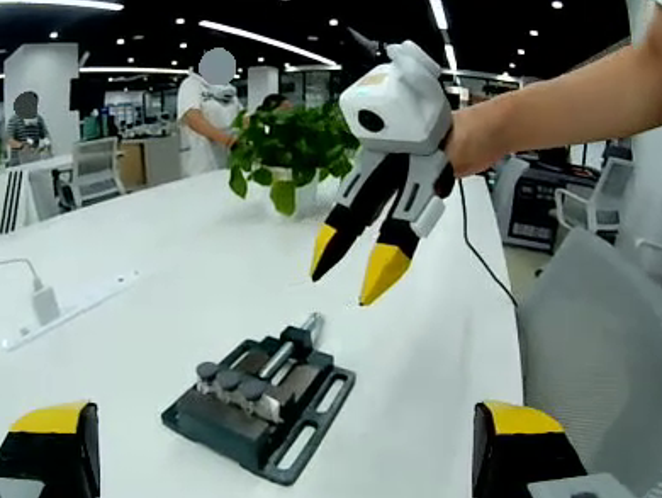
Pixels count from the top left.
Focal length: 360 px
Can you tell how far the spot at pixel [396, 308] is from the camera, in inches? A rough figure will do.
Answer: 20 in
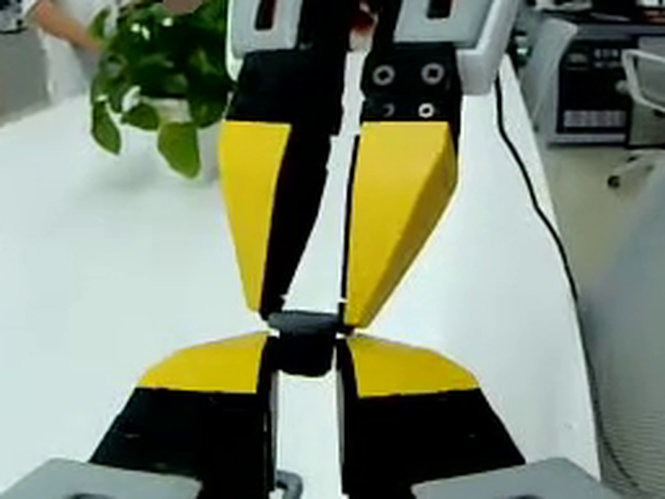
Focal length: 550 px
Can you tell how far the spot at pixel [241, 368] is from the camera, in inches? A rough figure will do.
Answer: 4 in
